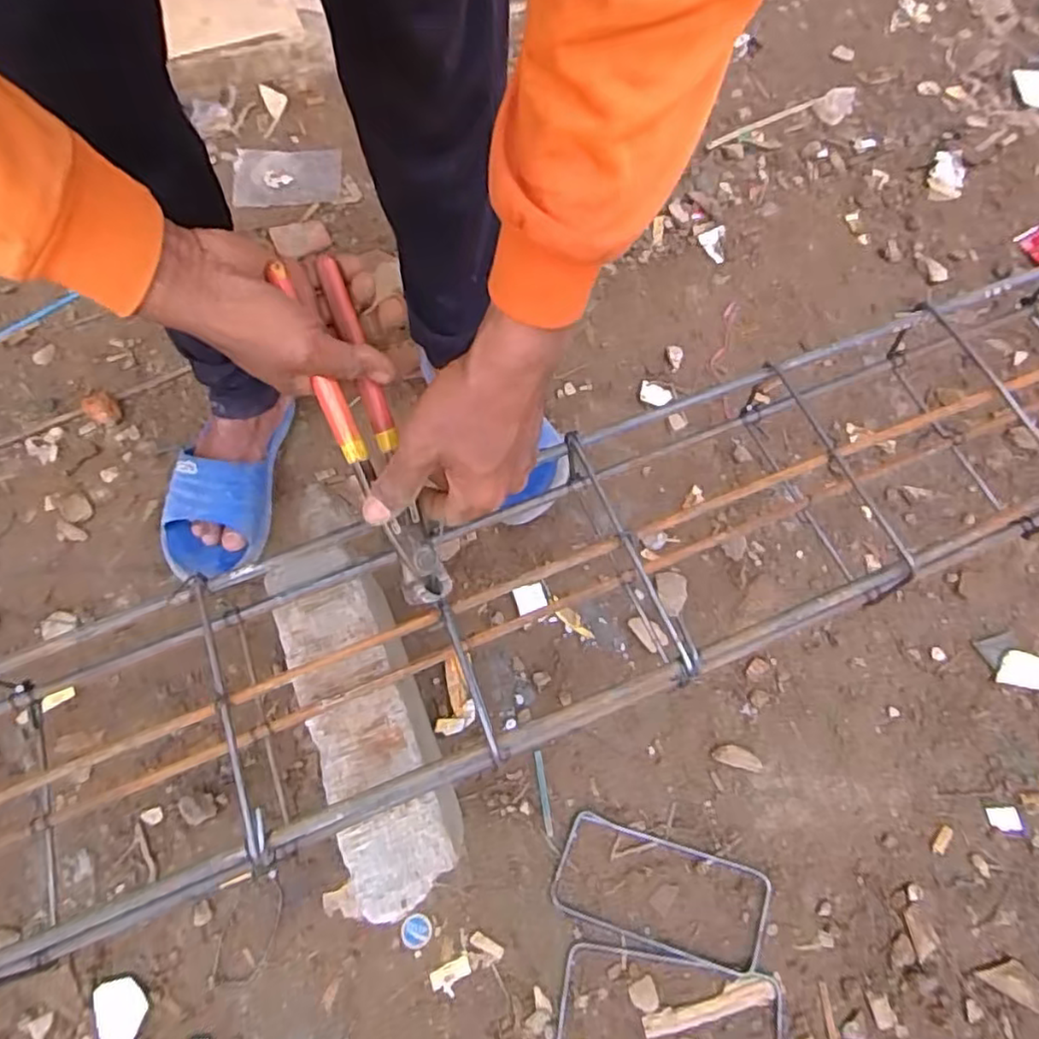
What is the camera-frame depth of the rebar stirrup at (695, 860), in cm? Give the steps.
Edge pixels: (558, 859), (766, 932)
Actual size across the view ~ 21.0 cm
Size in the image = sqrt((766 - 558)**2 + (932 - 859)**2) = 220 px
Focal length ~ 670 px
Distance = focal length * actual size / size in the image = 670 * 21.0 / 220 = 64.0 cm
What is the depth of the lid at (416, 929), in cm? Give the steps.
Edge pixels: (416, 912), (416, 951)
Actual size across the view ~ 3.6 cm
Size in the image = 951 - 912 = 39 px
Distance = focal length * actual size / size in the image = 670 * 3.6 / 39 = 61.8 cm
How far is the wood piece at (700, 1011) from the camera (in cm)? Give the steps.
Edge pixels: (643, 1026), (775, 987)
Actual size across the view ~ 12.5 cm
Size in the image = sqrt((775 - 643)**2 + (1026 - 987)**2) = 138 px
Distance = focal length * actual size / size in the image = 670 * 12.5 / 138 = 60.7 cm
